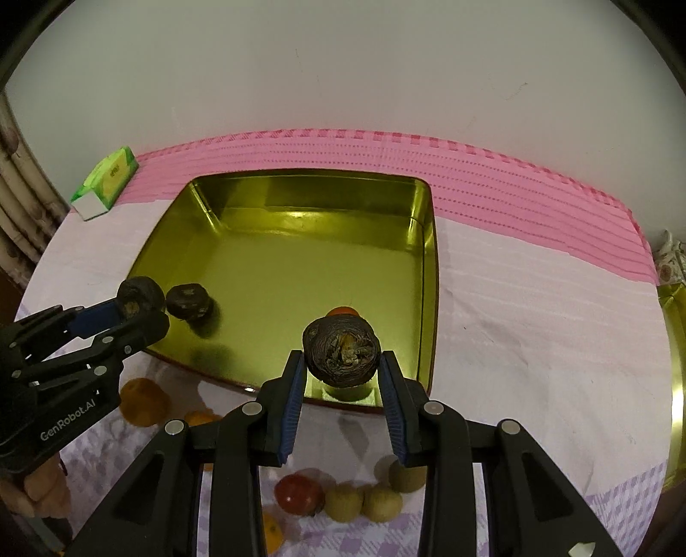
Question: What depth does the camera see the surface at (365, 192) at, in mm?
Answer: 217 mm

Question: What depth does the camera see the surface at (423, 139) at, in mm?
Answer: 302 mm

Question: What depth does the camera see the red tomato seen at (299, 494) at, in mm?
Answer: 114 mm

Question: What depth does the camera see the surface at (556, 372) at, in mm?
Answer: 153 mm

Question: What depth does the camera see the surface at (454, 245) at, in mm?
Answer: 217 mm

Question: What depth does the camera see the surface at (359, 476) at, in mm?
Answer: 137 mm

